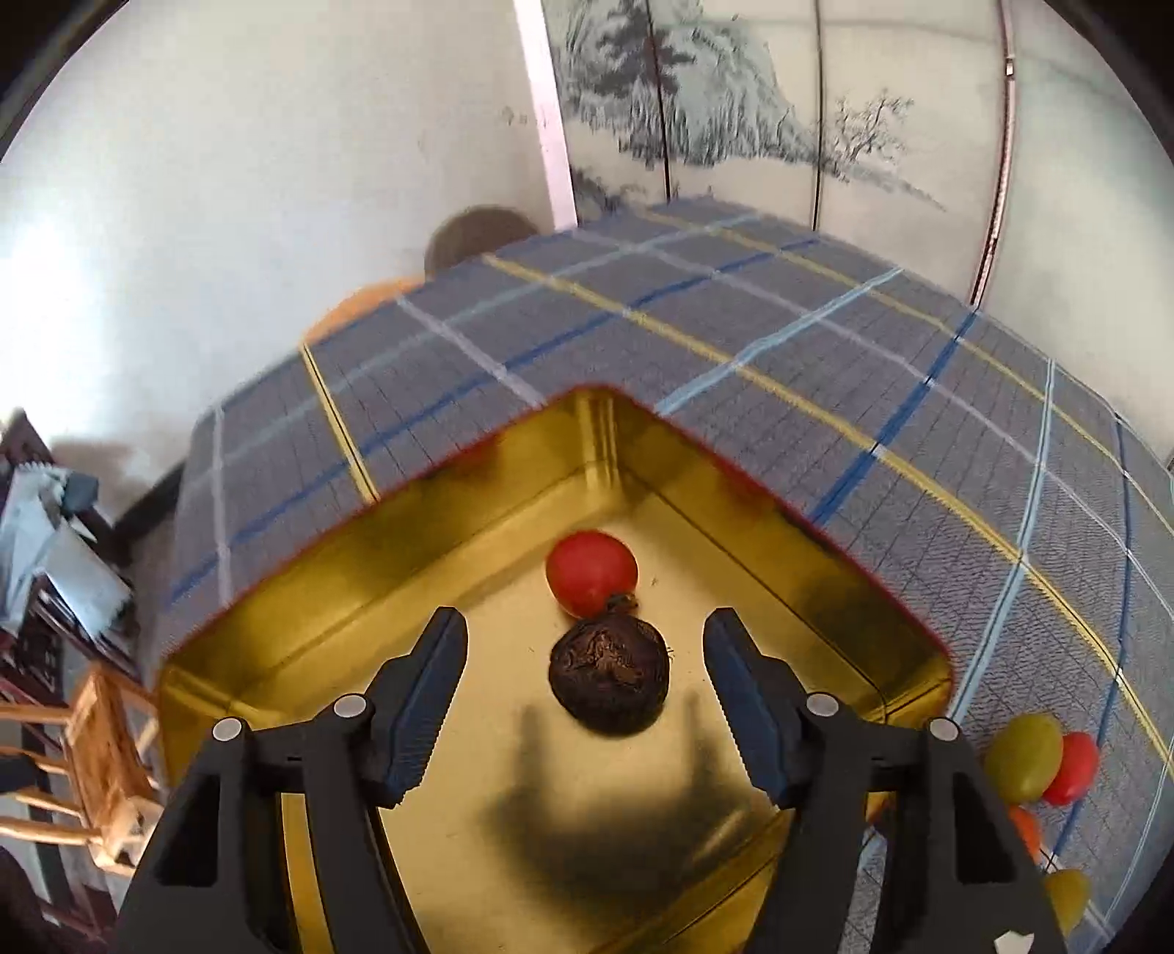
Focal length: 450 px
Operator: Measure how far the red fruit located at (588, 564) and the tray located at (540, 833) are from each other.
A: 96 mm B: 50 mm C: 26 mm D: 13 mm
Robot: A
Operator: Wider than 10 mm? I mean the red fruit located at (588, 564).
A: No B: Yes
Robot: B
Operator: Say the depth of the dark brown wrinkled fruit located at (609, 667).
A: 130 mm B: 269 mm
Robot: A
